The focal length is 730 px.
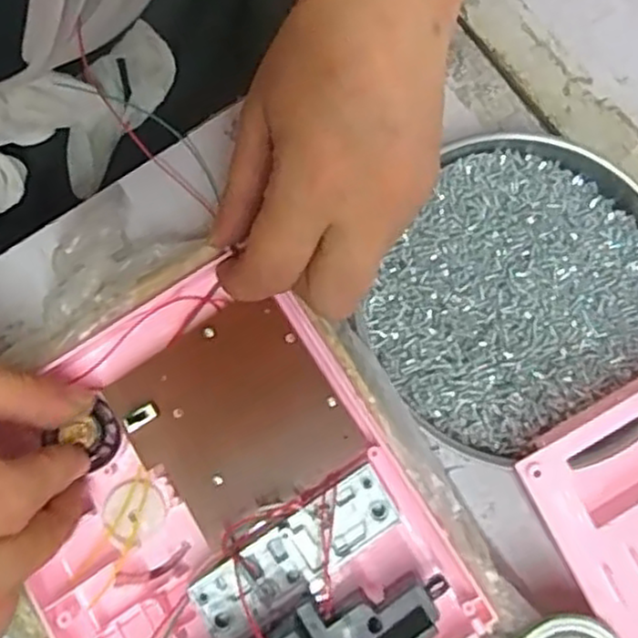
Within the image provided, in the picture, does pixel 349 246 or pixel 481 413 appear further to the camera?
pixel 481 413

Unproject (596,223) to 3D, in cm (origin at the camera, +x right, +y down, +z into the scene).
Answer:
(12.1, -4.5, 31.7)

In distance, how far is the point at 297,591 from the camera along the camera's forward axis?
10.89 inches

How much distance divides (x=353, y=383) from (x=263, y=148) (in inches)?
3.77

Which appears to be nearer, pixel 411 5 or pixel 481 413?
pixel 411 5

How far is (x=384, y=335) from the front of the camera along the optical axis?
0.314 meters

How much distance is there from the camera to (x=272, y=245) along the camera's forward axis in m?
0.246

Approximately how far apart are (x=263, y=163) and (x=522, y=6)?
165mm

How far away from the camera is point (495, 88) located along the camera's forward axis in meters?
0.337

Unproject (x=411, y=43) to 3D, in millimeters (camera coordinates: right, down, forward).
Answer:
(33, -99, 245)

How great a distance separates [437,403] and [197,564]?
0.111 meters

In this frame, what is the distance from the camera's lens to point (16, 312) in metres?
0.323

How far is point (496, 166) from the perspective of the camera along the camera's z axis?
12.63 inches

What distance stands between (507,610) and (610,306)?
4.99 inches

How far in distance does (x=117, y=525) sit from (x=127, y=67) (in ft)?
0.762

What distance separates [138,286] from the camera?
0.944 ft

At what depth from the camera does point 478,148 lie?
321 millimetres

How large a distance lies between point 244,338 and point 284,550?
7.6cm

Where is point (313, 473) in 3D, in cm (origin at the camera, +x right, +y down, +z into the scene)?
(-0.3, 5.4, 28.4)

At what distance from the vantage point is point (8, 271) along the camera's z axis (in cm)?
32.3
